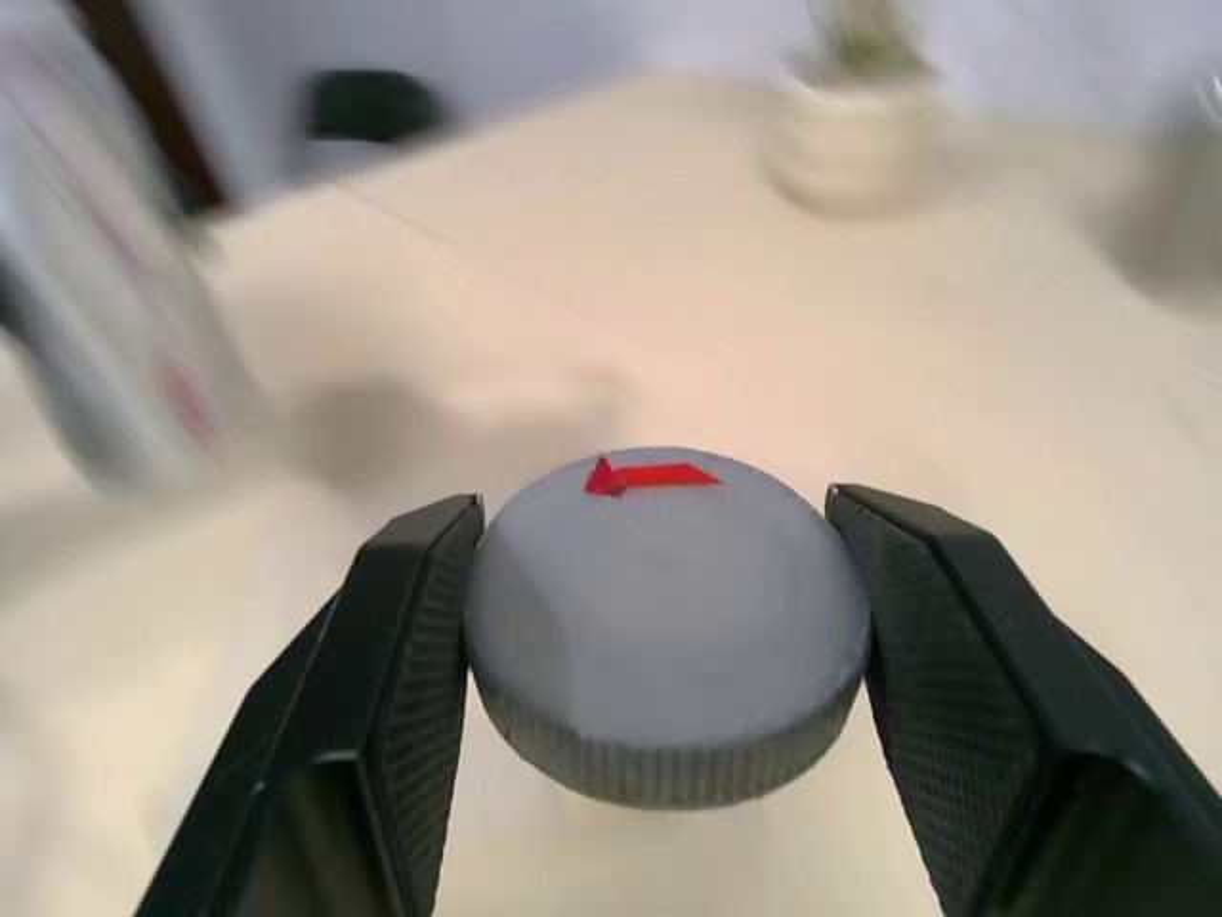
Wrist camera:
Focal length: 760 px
depth to the lid at pixel <665, 640> (inches) = 3
